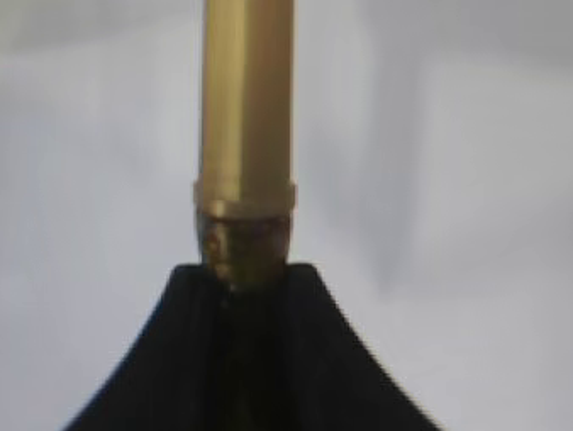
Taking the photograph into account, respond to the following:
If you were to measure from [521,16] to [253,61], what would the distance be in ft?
0.446

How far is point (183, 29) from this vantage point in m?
0.238

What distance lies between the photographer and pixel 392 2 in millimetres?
221

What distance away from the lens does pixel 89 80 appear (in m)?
0.250

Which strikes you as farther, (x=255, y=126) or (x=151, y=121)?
(x=151, y=121)

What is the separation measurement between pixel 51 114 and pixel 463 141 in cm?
12.5

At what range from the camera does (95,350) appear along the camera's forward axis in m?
0.269

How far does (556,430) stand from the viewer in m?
0.234

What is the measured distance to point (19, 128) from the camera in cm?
26.0

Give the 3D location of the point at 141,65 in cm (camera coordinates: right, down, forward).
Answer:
(-4.3, -4.5, 24.4)

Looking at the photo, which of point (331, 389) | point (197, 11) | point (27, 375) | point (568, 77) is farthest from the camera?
point (27, 375)

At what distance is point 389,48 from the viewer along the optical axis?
0.224 metres

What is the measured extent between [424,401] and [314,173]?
0.070 metres

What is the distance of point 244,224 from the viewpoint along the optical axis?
10.2 centimetres

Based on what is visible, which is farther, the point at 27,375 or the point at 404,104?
the point at 27,375

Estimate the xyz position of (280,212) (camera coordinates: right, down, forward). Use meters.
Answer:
(-0.001, 0.000, 0.104)
